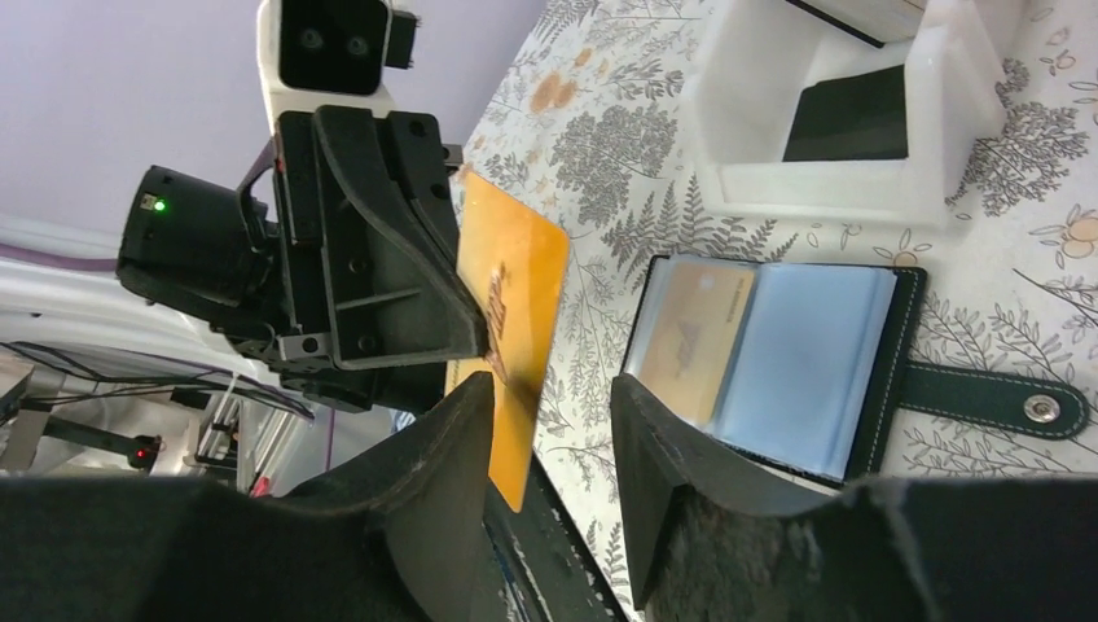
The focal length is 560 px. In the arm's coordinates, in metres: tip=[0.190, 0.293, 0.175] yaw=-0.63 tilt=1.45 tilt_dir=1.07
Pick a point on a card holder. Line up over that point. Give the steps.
Card holder: pixel (985, 398)
Where the gripper would land: (551, 386)
Offset right in the picture ≈ 0.063 m
Offset up in the picture ≈ 0.020 m (as if seen from straight overhead; perspective puts the point's pixel below the landing spot)
Picture right, in the arm's axes = (cos(yaw), sin(yaw)) = (cos(-0.63), sin(-0.63)) = (0.808, -0.589)
Picture up, in the arm's axes = (-sin(yaw), cos(yaw)) = (0.589, 0.808)
Move = offset right × picture right + offset up × picture up = 0.063 × (0.808, -0.589) + 0.020 × (0.589, 0.808) = (0.063, -0.021) m
Target = tip + move = (0.190, 0.293) + (0.063, -0.021) = (0.253, 0.272) m
Distance to move = √(0.063² + (-0.021)²) = 0.066 m
Lined up before moving (within 0.02 m)? 0.066 ≥ 0.02, so no
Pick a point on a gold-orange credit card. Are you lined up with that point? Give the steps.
Gold-orange credit card: pixel (513, 246)
Where the gripper would land: (551, 386)
Offset right in the picture ≈ 0.010 m (as if seen from straight overhead; perspective puts the point's pixel left of the landing spot)
Offset up in the picture ≈ 0.028 m
Picture right, in the arm's axes = (cos(yaw), sin(yaw)) = (cos(-0.63), sin(-0.63)) = (0.808, -0.589)
Picture up, in the arm's axes = (-sin(yaw), cos(yaw)) = (0.589, 0.808)
Move = offset right × picture right + offset up × picture up = 0.010 × (0.808, -0.589) + 0.028 × (0.589, 0.808) = (0.025, 0.017) m
Target = tip + move = (0.190, 0.293) + (0.025, 0.017) = (0.215, 0.310) m
Distance to move = √(0.025² + 0.017²) = 0.030 m
Lined up (within 0.02 m)? 0.030 ≥ 0.02, so no
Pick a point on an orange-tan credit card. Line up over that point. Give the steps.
Orange-tan credit card: pixel (688, 355)
Where the gripper would land: (551, 386)
Offset right in the picture ≈ -0.059 m (as if seen from straight overhead; perspective puts the point's pixel right of the landing spot)
Offset up in the picture ≈ 0.079 m
Picture right, in the arm's axes = (cos(yaw), sin(yaw)) = (cos(-0.63), sin(-0.63)) = (0.808, -0.589)
Picture up, in the arm's axes = (-sin(yaw), cos(yaw)) = (0.589, 0.808)
Move = offset right × picture right + offset up × picture up = -0.059 × (0.808, -0.589) + 0.079 × (0.589, 0.808) = (-0.001, 0.099) m
Target = tip + move = (0.190, 0.293) + (-0.001, 0.099) = (0.189, 0.392) m
Distance to move = √((-0.001)² + 0.099²) = 0.099 m
Lined up before moving (within 0.02 m)? 0.099 ≥ 0.02, so no
